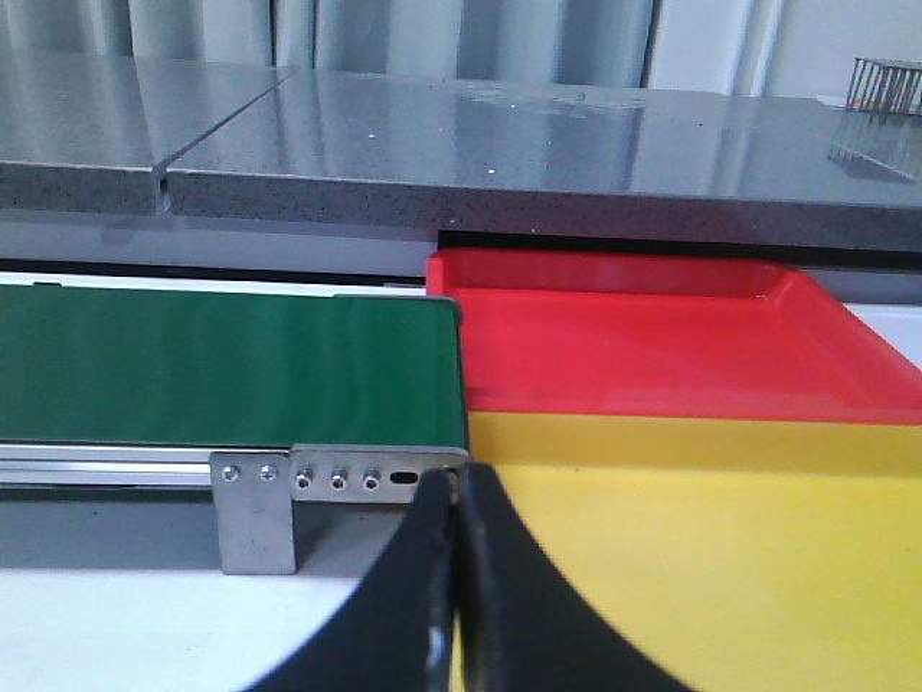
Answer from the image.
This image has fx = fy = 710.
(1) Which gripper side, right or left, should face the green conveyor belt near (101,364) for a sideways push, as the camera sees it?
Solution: left
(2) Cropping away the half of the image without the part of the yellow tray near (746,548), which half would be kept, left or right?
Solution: right
